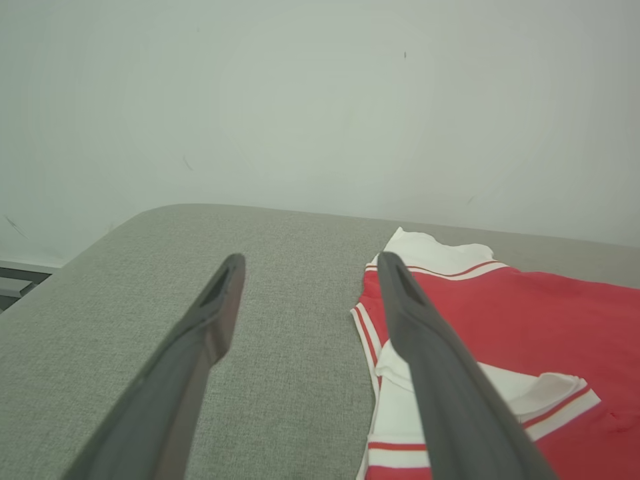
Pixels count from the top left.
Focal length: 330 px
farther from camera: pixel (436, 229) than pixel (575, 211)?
nope
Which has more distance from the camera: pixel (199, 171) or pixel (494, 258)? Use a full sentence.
Comparing how far pixel (494, 258) and pixel (199, 171) are from the camera, the farther is pixel (199, 171).
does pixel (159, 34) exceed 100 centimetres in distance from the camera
nope
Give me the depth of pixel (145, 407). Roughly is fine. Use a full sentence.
In this image, the depth of pixel (145, 407) is roughly 6 centimetres.
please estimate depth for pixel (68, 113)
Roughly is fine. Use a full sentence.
Pixel (68, 113) sits 63 centimetres from the camera.
